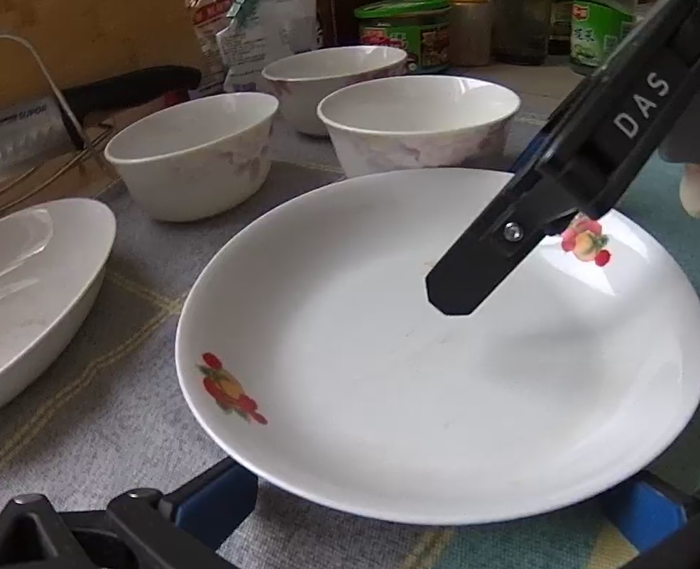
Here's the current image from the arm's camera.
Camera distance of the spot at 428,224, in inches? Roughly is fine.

10 in

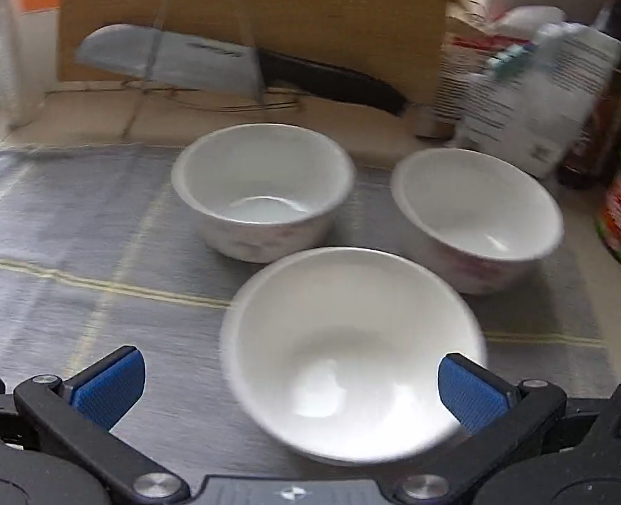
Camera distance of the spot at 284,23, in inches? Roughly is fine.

14 in

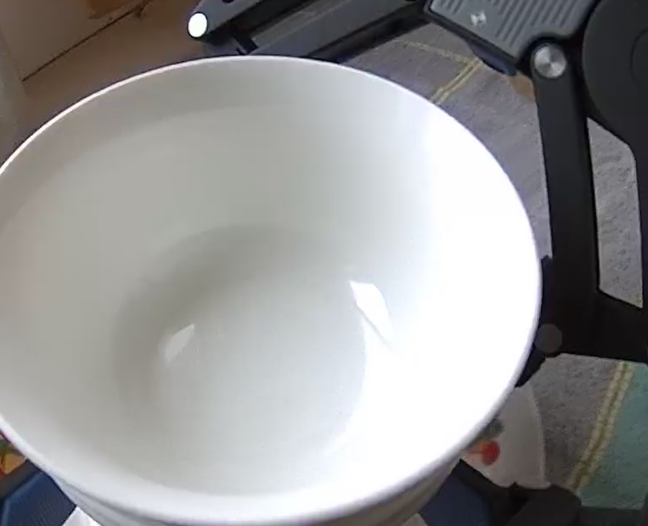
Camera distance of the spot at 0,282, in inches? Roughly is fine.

4 in

